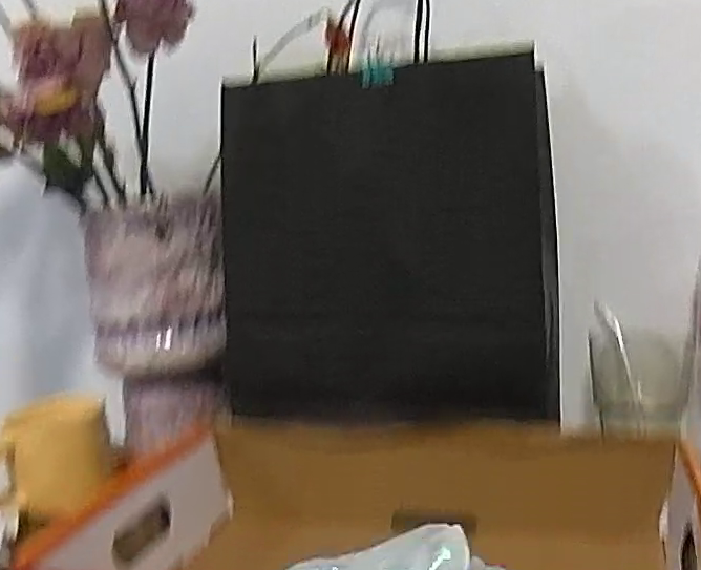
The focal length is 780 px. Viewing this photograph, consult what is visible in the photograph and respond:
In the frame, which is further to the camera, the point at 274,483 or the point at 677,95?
the point at 677,95

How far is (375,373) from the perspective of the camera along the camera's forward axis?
0.585m

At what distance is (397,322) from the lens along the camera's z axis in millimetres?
574

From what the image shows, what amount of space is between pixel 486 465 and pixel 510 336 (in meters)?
0.097

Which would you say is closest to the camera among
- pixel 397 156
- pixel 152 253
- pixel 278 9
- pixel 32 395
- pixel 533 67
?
pixel 533 67

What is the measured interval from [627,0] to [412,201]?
0.840 feet

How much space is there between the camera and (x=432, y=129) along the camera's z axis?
554 millimetres

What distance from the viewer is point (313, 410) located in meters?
0.607

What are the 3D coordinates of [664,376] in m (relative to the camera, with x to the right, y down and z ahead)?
(0.251, 0.065, 0.590)

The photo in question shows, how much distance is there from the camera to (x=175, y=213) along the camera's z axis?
63.7 centimetres

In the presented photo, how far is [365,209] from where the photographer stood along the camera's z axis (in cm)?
57.8

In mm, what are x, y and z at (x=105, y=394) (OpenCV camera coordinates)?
(-266, 108, 816)

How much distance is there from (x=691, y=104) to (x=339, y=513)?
42.7 centimetres

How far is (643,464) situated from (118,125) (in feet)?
1.906

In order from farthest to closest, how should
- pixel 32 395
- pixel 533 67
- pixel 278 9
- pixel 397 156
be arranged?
pixel 32 395
pixel 278 9
pixel 397 156
pixel 533 67

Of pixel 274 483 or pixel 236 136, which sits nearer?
pixel 274 483

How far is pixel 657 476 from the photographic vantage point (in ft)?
1.495

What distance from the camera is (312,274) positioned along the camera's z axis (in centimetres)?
59.7

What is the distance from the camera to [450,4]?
644 millimetres

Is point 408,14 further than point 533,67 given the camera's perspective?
Yes

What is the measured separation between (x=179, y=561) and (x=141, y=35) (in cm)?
38.0

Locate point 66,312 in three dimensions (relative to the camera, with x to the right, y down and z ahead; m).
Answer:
(-0.310, 0.017, 0.824)

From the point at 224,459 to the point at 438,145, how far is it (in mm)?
272
